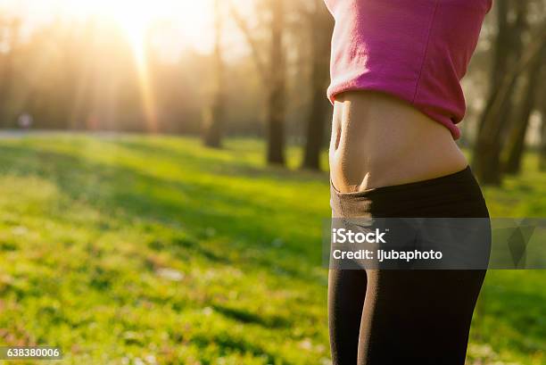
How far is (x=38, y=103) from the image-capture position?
41594 mm

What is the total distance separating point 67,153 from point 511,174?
62.8 feet

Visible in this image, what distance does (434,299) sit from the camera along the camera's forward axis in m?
1.68

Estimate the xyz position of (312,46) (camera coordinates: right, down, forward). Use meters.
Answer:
(1.46, -4.98, 22.09)

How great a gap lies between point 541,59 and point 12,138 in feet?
72.1

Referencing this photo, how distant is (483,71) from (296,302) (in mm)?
31183

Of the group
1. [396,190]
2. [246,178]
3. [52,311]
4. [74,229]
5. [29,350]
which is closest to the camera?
[396,190]

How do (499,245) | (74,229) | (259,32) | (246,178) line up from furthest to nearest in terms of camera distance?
(259,32), (246,178), (74,229), (499,245)

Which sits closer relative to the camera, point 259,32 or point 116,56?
point 259,32

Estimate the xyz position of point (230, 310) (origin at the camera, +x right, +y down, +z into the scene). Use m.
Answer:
(-0.43, 1.30, 6.12)

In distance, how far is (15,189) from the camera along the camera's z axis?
11.3 metres

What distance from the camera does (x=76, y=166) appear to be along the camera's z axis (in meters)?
17.7

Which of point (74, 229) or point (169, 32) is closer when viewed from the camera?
point (74, 229)

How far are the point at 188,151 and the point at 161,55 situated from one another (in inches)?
828

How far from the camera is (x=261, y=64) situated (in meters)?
22.2

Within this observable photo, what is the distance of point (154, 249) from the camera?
8.38 meters

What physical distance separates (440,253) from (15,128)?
42291 mm

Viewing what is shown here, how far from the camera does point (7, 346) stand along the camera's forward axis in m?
4.15

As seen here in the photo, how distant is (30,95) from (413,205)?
142 ft

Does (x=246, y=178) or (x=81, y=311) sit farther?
(x=246, y=178)

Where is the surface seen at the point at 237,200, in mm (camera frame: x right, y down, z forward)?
(-912, 462, 15570)

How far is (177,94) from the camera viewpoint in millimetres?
52812

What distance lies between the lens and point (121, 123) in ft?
157
